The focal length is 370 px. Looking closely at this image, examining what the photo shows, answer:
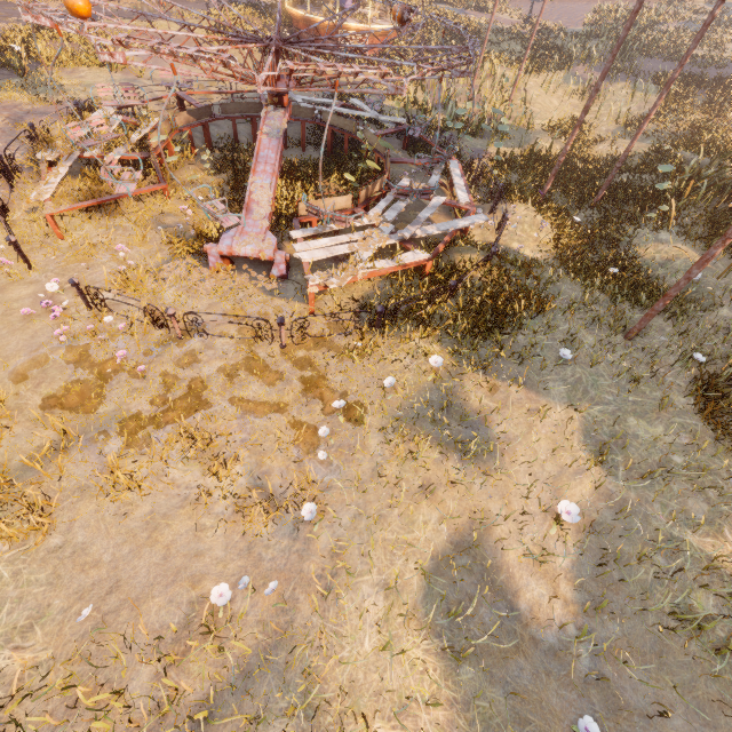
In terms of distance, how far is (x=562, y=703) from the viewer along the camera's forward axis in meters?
4.39

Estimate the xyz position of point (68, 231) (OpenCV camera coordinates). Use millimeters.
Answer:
(-6926, -3124, 8508)

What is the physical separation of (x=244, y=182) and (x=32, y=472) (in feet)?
29.3

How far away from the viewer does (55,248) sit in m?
8.09

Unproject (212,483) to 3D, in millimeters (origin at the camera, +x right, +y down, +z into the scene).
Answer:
(-2391, 1822, 5688)

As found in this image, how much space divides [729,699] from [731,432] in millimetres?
3898

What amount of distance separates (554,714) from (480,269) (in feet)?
27.4

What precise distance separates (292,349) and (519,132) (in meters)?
17.8

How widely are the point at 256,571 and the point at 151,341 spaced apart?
15.4 feet

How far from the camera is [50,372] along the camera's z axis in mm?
6371

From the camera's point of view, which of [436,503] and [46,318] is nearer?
[436,503]

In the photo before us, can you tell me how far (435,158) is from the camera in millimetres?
10367

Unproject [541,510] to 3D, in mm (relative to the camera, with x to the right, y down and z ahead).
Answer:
(2801, 2309, 5840)

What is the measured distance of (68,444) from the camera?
5.62 m

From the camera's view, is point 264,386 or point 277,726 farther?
point 264,386

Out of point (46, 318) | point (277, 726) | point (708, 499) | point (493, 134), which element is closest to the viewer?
point (277, 726)

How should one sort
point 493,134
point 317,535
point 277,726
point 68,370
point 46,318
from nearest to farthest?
point 277,726
point 317,535
point 68,370
point 46,318
point 493,134

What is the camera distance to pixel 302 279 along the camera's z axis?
877 cm

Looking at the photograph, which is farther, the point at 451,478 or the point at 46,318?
the point at 46,318

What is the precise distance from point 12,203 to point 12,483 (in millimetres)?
7913

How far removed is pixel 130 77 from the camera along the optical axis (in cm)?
1578

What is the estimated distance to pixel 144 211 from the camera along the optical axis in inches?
370

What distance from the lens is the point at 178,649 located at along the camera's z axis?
13.8 ft
